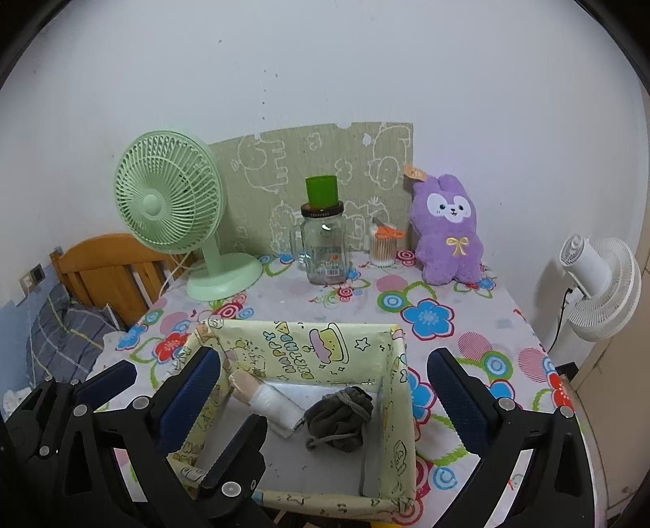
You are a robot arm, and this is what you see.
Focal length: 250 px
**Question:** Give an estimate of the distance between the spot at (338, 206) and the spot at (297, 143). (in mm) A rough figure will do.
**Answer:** 191

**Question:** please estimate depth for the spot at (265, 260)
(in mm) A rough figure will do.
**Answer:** 563

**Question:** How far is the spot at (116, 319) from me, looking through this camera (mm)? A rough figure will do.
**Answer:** 727

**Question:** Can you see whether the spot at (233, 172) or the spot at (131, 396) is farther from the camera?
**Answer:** spot at (233, 172)

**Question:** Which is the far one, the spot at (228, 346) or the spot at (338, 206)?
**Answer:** spot at (338, 206)

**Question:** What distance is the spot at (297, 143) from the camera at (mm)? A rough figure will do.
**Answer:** 456

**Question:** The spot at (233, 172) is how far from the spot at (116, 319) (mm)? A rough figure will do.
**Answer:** 764

